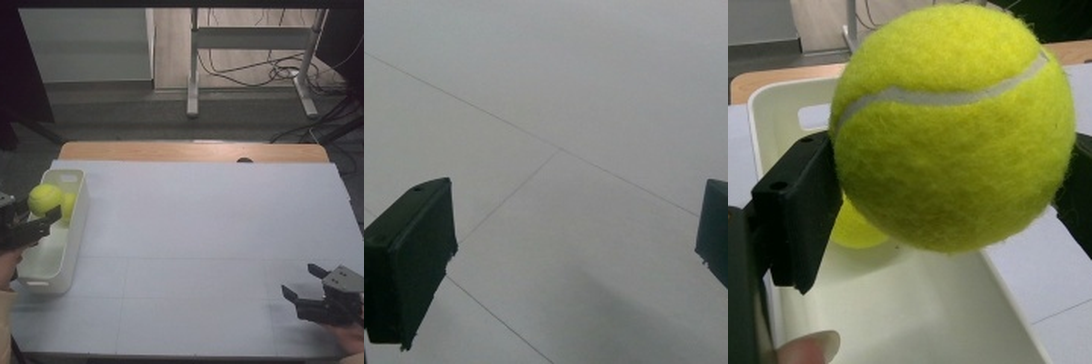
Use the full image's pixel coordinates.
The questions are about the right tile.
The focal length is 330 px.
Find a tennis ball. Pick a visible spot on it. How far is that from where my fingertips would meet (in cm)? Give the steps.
Where the fingertips would meet: at (939, 167), depth ≈ 10.8 cm
Tennis ball: at (953, 129), depth ≈ 5.9 cm
Ahead = object depth - fingertip depth = 5.9 - 10.8 = -4.9 cm
Right of the fingertips ≈ 0.0 cm
Down from the fingertips ≈ -0.5 cm
Straight-line distance = √(ahead² + right² + down²) = √((-4.9)² + 0.0² + (-0.5)²) = 4.9 cm
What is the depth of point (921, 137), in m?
0.060
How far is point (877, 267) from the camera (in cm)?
24.8
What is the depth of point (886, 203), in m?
0.068
